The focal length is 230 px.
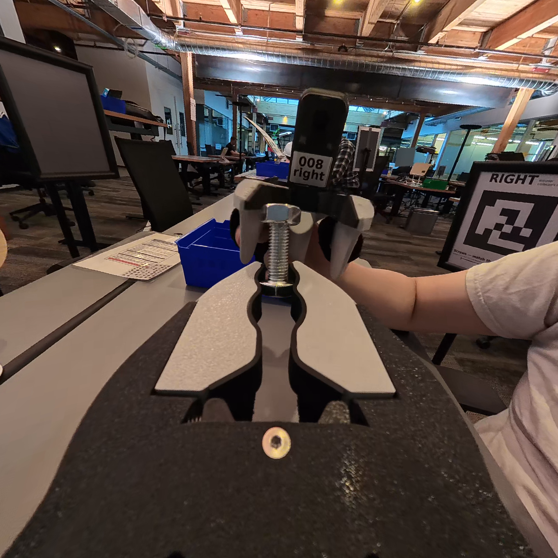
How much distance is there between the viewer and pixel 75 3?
4.05m

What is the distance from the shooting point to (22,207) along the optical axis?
3.11 metres

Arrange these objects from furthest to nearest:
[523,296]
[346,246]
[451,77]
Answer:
[451,77] > [523,296] > [346,246]

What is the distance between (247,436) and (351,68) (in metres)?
6.43

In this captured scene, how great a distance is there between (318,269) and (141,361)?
21.3cm

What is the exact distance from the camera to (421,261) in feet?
9.25

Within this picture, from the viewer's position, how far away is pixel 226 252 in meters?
0.45

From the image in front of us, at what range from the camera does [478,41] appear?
459.4 centimetres

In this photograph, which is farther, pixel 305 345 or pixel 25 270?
pixel 25 270

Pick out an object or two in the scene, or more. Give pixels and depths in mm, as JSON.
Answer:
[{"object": "grey table", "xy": [92, 320], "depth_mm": 388}, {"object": "framed marker board", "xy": [507, 217], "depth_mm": 596}, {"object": "silver hex-head bolt", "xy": [278, 250], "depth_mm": 109}, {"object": "blue plastic bin", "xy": [208, 256], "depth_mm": 464}, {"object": "printed sheet", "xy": [141, 256], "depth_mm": 615}, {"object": "silver nut", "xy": [276, 288], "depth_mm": 108}]

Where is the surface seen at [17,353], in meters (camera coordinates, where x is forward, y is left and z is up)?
(0.316, 0.353, -0.101)

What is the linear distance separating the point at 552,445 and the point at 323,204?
0.35 meters

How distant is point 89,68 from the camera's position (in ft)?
2.29

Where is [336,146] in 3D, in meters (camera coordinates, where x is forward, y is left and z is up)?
(0.220, -0.054, 0.125)

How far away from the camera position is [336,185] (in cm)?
200.3

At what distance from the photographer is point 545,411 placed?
26.3 centimetres

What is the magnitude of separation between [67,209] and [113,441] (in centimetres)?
407.8

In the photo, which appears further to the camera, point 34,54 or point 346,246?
point 34,54
